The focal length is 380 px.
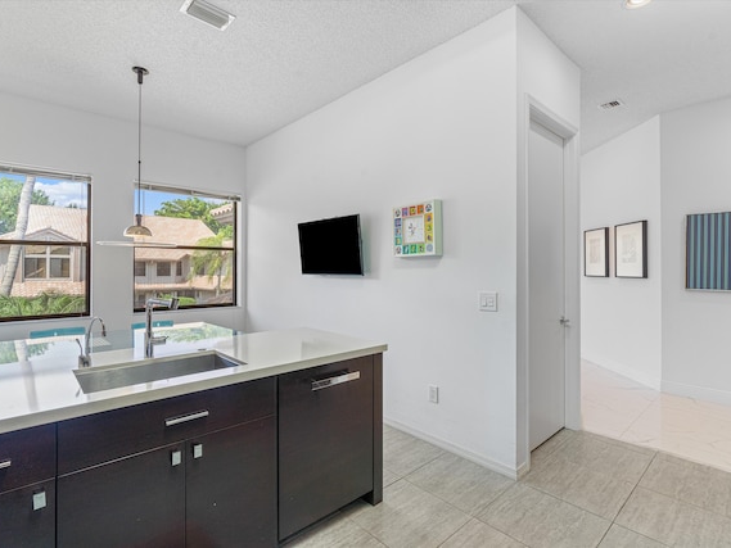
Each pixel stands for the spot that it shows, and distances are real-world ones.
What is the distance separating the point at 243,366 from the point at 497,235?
68.3 inches

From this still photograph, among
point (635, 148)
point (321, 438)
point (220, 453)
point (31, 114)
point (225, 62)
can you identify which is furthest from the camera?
point (635, 148)

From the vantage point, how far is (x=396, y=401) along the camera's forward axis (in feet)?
10.3

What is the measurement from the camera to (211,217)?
16.1 ft

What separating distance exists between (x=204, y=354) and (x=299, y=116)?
3.03m

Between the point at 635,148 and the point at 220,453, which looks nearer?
the point at 220,453

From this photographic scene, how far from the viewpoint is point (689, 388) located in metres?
3.86

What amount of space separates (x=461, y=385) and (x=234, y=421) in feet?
5.48

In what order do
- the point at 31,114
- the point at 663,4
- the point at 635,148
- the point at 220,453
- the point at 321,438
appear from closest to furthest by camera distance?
the point at 220,453
the point at 321,438
the point at 663,4
the point at 31,114
the point at 635,148

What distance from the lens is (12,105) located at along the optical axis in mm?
3447

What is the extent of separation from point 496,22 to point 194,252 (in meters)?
3.97

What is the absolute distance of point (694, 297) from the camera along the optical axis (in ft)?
12.6

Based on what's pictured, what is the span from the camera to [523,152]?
2418 mm

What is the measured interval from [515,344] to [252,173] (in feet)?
12.8

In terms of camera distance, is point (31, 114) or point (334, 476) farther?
point (31, 114)

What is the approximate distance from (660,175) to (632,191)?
1.40 ft

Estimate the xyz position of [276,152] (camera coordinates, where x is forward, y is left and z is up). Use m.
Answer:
(4.48, 1.05, 1.44)

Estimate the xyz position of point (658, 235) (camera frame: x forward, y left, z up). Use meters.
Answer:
(4.10, -3.03, 0.40)

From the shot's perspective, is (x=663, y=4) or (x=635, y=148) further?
(x=635, y=148)

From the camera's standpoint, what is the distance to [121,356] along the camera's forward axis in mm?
1790

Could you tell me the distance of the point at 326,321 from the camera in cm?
382

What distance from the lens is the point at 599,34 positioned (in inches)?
106

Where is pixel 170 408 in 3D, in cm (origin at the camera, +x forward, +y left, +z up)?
(136, 71, -49)
